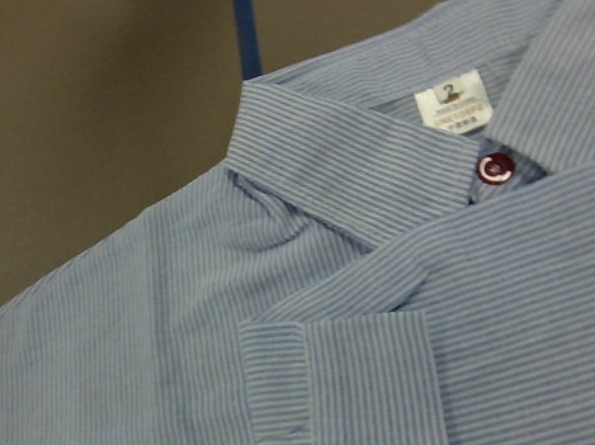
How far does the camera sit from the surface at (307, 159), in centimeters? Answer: 24.0 centimeters
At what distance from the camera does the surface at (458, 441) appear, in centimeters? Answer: 18.8 centimeters
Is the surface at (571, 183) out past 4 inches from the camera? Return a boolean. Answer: true
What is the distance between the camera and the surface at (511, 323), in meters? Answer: 0.194 meters
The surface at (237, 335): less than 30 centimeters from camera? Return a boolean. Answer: true
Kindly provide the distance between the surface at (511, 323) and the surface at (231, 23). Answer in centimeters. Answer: 19.7 centimeters
